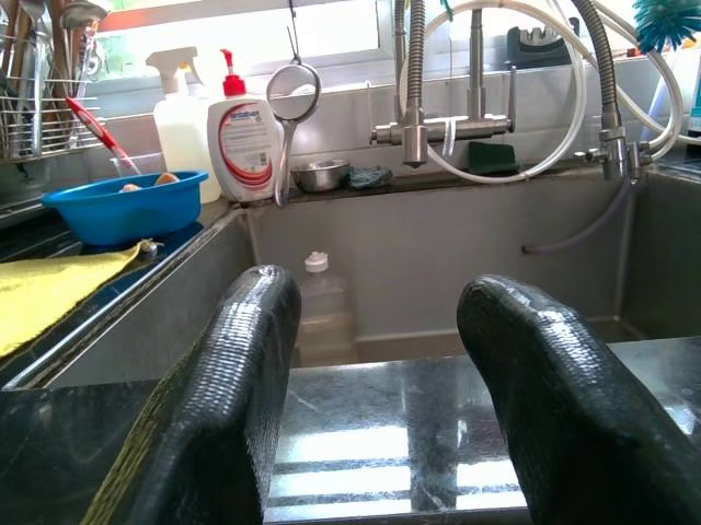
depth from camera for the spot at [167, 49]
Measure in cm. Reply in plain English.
From the viewpoint of this photo, the spot at [167, 49] is 55.7 cm away.
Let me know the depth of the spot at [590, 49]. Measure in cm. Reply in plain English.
Relative to the camera, the spot at [590, 49] sits at a depth of 49.7 cm.
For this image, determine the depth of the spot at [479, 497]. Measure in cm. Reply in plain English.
The distance between the camera and the spot at [479, 497] comes out to 12.0 cm.
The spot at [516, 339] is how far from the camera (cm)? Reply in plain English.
Seen from the camera, the spot at [516, 339] lies at a depth of 7.6 cm.
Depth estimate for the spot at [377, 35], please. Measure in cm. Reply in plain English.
The distance from the camera to the spot at [377, 35] is 65.1 cm.
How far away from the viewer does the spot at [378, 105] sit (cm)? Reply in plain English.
The spot at [378, 105] is at a depth of 59.3 cm.
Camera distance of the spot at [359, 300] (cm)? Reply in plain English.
The z-distance from the camera to the spot at [359, 300] is 62.1 cm.
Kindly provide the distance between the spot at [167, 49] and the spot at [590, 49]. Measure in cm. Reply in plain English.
The real-world distance between the spot at [167, 49] and the spot at [590, 49] is approximately 50.9 cm.
